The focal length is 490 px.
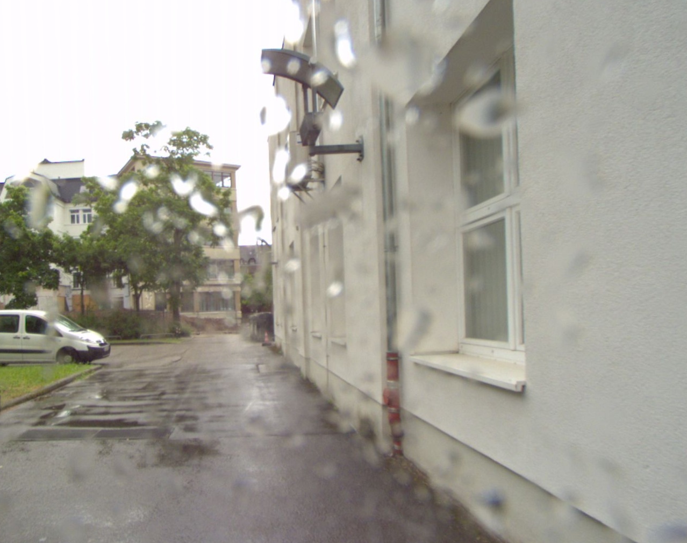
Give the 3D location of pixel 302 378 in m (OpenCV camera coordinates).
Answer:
(-0.91, 2.34, 10.69)

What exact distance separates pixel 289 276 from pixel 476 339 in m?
9.44

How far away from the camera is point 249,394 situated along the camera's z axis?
375 inches

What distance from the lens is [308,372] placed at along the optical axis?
10.4 m

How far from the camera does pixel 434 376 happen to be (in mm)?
4654

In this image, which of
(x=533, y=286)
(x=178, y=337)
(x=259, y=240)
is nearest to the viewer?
(x=533, y=286)

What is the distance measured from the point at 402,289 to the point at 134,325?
28.1 m

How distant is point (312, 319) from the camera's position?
982 centimetres

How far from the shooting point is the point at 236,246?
63.4 m

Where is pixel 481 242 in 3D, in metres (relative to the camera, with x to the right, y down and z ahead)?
(1.03, -0.21, 4.35)

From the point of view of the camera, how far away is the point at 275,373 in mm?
12344

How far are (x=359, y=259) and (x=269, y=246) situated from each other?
40.1ft

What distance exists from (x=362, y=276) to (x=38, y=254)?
28.3 m

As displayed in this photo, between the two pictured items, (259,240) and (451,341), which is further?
(259,240)

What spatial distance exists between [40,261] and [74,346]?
18.1m

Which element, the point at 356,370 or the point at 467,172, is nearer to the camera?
the point at 467,172

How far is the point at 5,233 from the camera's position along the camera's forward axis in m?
26.9

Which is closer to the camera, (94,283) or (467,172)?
(467,172)

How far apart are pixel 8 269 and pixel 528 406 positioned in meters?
31.3

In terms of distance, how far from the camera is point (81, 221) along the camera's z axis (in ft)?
193

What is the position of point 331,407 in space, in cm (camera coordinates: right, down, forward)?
(-20, 215, 781)

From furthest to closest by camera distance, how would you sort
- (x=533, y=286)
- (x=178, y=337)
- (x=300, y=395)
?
(x=178, y=337)
(x=300, y=395)
(x=533, y=286)

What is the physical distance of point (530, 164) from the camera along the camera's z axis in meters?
2.86
